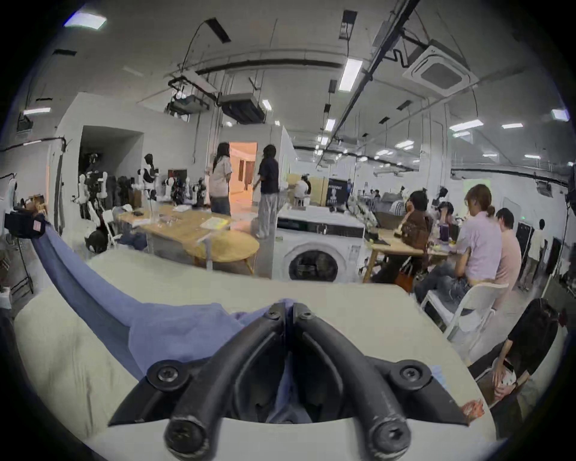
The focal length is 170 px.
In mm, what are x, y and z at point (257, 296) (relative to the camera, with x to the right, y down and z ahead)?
(-132, 291, 711)

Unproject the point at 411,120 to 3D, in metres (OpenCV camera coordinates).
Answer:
(4.957, -4.416, 4.723)

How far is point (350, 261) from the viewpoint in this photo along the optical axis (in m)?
1.107

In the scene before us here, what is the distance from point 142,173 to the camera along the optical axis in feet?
7.901

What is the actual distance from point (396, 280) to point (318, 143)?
7046 millimetres

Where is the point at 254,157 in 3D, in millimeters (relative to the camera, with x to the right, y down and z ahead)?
(-1206, -2621, 5707)

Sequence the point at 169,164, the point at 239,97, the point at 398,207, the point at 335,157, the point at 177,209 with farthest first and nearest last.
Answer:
1. the point at 335,157
2. the point at 169,164
3. the point at 239,97
4. the point at 398,207
5. the point at 177,209

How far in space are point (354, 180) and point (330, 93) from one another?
155.83 inches

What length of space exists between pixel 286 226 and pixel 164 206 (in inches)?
49.68

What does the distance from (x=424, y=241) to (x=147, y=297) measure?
1641 mm

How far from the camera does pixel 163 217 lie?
3.441 feet

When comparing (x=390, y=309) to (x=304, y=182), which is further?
(x=304, y=182)

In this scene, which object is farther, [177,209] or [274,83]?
[274,83]

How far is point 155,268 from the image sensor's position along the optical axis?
0.750 meters

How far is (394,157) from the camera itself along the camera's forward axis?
6.540 m

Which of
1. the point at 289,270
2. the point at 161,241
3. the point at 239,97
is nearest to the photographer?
the point at 289,270

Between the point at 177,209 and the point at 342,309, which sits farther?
the point at 177,209

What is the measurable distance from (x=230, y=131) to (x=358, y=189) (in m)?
5.828

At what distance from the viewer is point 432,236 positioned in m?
0.950

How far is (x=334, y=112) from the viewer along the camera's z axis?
6.386m

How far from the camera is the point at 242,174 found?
5914 millimetres

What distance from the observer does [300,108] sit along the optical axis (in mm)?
6497

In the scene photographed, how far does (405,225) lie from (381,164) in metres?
7.143
